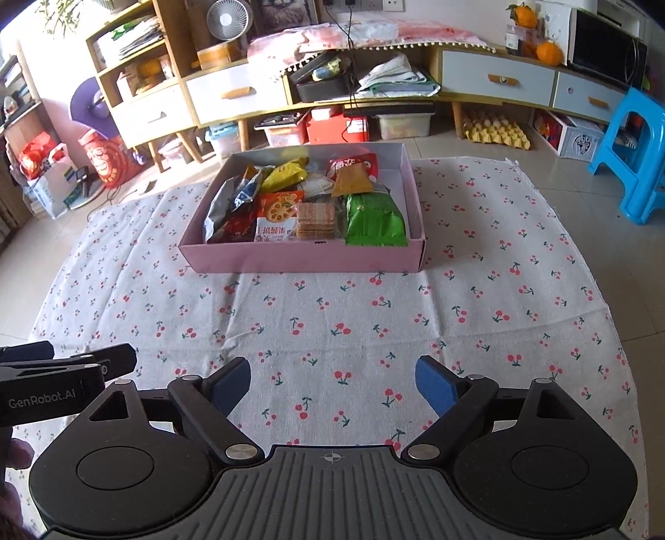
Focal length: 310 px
(1) How far away does the point at (209,283) sit from the point where this was shot?
1: 21.0 cm
2: 31.7 cm
Solution: 2
(2) Is the distance from the camera to the point at (171,308) greater than the distance to the point at (454,427)?
1: Yes
2: No
Solution: 1
(3) Pick the farther one: the point at (136,191) or the point at (493,213).
1: the point at (493,213)
2: the point at (136,191)
Solution: 2
(4) Tell me the distance from the viewpoint to the point at (268,161).
1: 41.6 cm
2: 27.5 cm
Solution: 1
(5) How far does the point at (504,213) lie from the point of view of this shot?
1: 73.5 cm
2: 49.5 cm
3: 33.3 cm
4: 109.2 cm
Solution: 3
